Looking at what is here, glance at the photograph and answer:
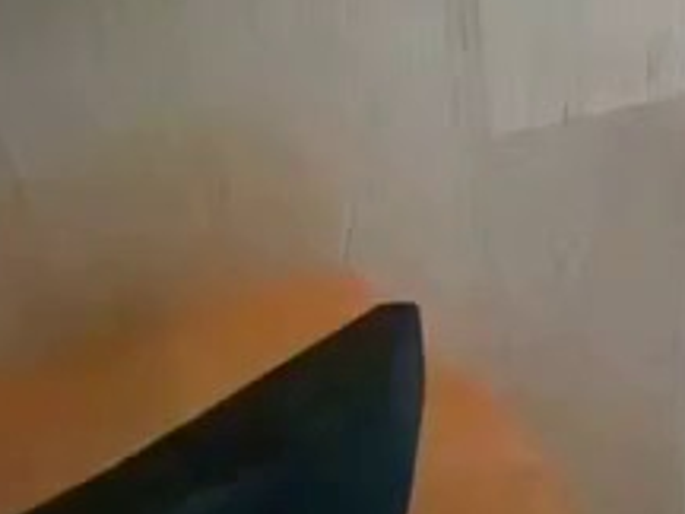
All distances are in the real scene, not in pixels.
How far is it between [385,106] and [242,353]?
0.169ft

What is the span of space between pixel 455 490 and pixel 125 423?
0.07m

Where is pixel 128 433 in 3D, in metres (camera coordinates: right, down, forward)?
(-0.035, 0.030, 0.193)

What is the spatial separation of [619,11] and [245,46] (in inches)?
2.74

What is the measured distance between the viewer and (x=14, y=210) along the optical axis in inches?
6.98

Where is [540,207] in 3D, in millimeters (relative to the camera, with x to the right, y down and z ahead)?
(40, -10, 203)

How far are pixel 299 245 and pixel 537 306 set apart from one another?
54 mm

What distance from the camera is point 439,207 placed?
197 mm

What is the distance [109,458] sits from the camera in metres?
0.19

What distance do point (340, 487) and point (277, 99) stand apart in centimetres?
10.6

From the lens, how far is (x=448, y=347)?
0.699 ft

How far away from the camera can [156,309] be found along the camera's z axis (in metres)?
0.19

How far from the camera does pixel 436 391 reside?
215 mm

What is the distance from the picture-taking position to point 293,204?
0.19 m

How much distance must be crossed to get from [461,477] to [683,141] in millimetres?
87

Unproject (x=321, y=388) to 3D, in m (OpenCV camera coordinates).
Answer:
(-0.001, 0.011, 0.086)

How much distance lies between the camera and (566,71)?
0.19 metres

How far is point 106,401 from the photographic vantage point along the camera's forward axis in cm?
19.3
